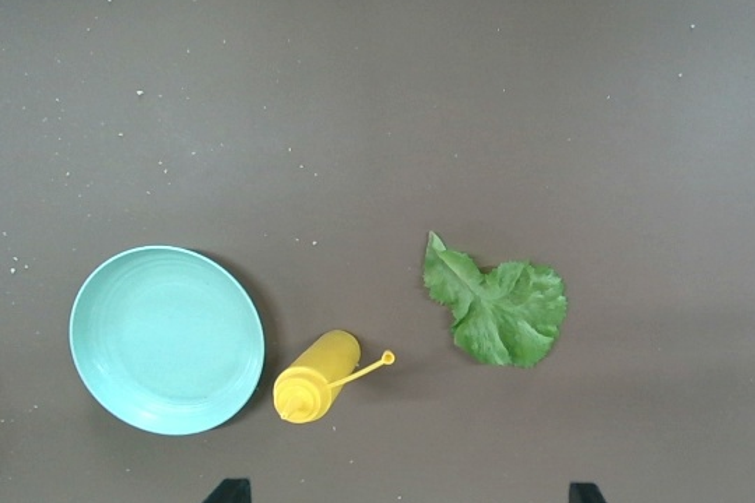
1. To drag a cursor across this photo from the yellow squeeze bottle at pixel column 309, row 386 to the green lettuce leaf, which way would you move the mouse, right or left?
right
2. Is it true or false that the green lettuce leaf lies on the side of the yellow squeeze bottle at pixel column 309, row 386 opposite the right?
false
